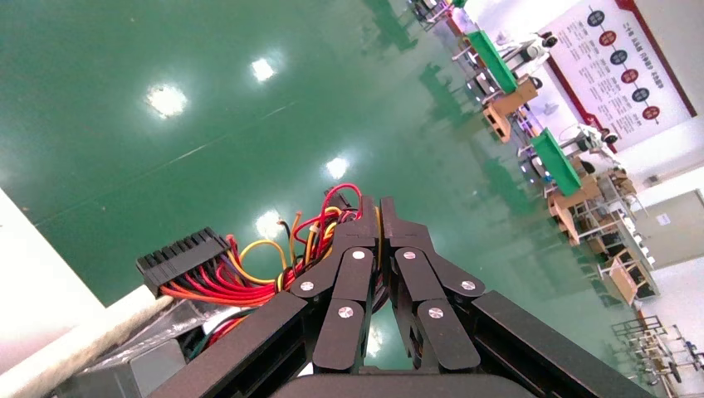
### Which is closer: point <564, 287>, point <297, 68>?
Point <297, 68>

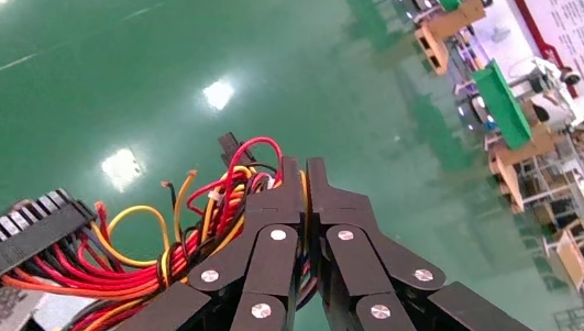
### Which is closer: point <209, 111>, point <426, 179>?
Point <209, 111>

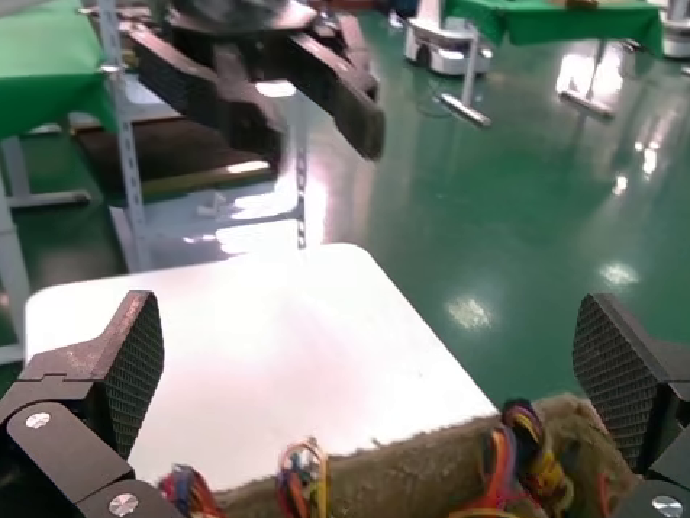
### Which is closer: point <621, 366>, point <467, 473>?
Point <621, 366>

